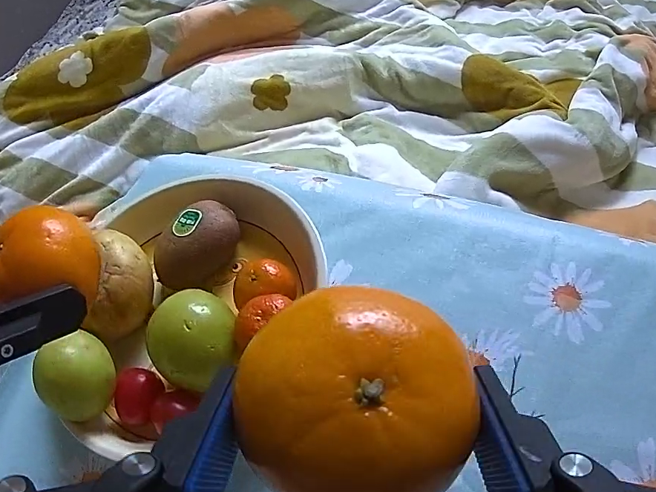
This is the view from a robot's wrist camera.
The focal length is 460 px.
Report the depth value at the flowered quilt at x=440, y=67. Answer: ~63.0 centimeters.
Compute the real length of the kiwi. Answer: ~6.5 centimeters.
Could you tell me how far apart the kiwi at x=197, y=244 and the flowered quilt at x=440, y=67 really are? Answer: ~50.8 centimeters.
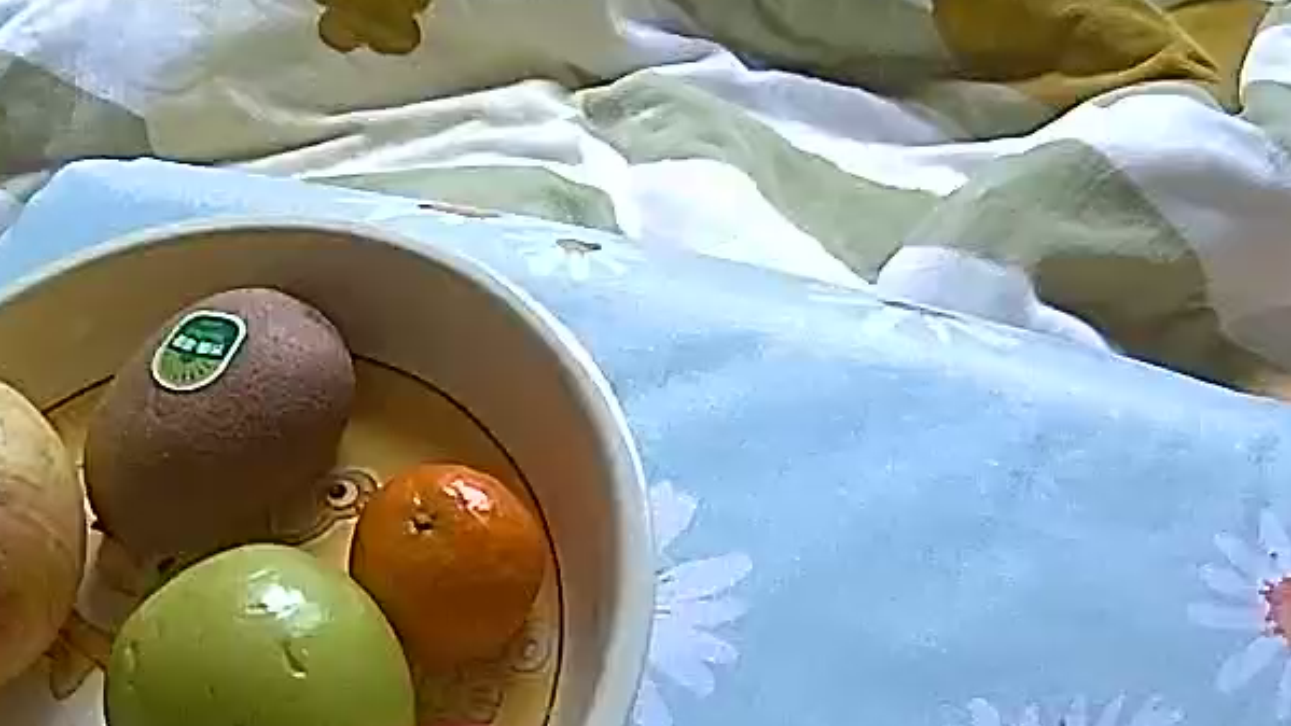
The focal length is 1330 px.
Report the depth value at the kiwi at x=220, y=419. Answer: ~26.6 centimeters.
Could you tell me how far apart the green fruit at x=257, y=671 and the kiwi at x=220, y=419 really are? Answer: ~7.2 centimeters.
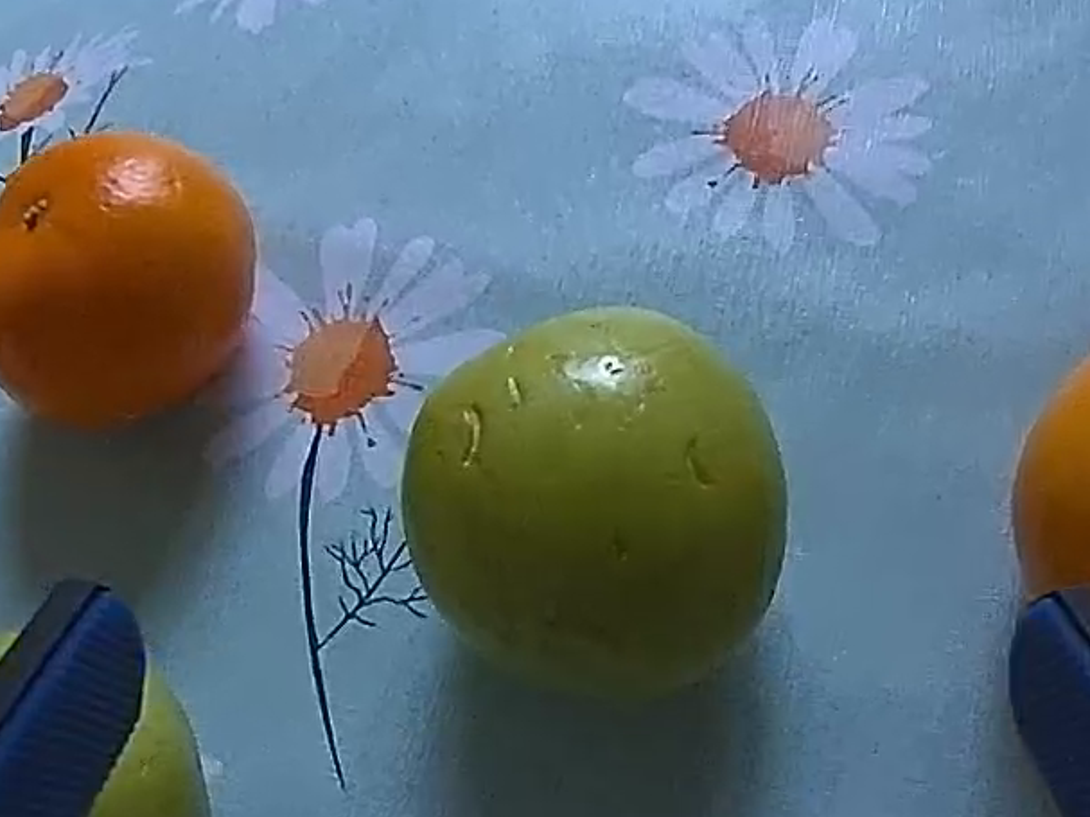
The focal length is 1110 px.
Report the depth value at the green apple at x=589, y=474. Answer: ~13.5 centimeters.
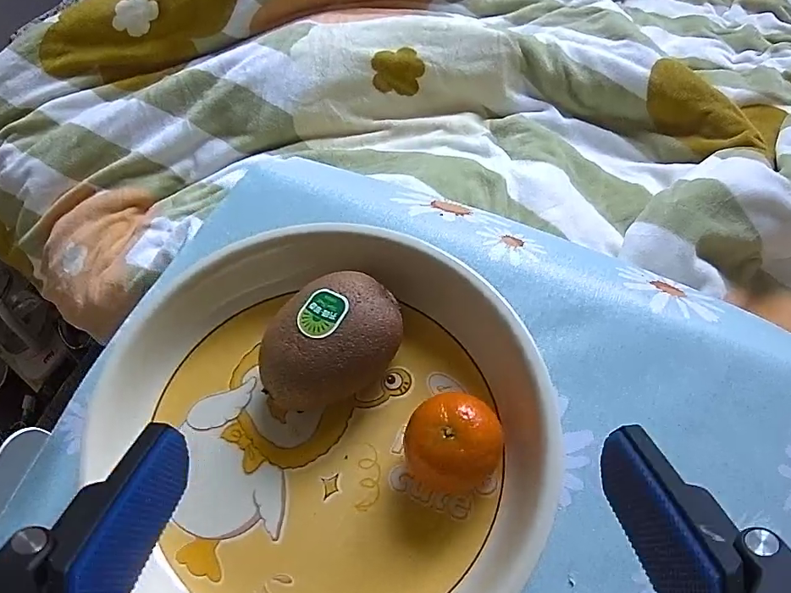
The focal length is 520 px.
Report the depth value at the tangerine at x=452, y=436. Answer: ~17.5 centimeters.
